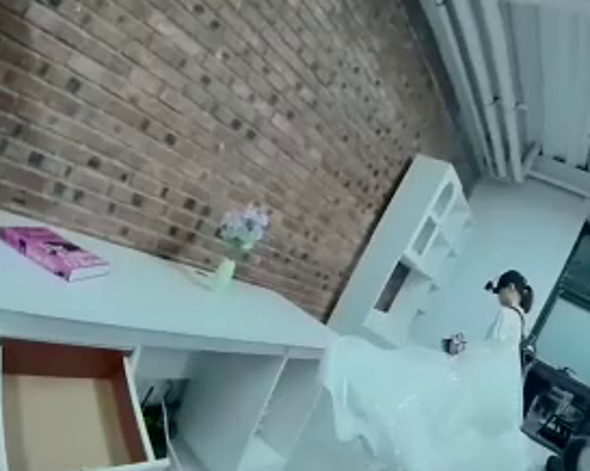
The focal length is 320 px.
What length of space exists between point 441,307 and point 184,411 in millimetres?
2417

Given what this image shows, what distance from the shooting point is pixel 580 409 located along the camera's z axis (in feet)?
6.28

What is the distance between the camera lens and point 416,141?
231.7 centimetres

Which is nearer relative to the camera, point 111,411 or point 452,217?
point 111,411

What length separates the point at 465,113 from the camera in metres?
2.58

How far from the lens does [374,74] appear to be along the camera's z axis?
6.054ft

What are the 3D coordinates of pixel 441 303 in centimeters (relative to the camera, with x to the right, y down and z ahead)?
(140.0, 62.8, 289.7)

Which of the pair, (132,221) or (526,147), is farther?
(526,147)

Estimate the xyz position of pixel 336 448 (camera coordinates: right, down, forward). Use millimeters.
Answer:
(187, 1332, 1790)

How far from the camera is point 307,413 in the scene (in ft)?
4.62

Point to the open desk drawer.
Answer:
[68,424]

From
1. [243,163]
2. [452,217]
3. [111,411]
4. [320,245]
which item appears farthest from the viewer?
[452,217]

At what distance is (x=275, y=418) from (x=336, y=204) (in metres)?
1.26

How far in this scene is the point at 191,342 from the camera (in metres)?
0.86

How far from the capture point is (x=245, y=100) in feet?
4.75

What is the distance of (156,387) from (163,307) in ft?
2.57

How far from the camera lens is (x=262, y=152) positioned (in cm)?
158.9

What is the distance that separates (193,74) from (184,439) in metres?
1.58
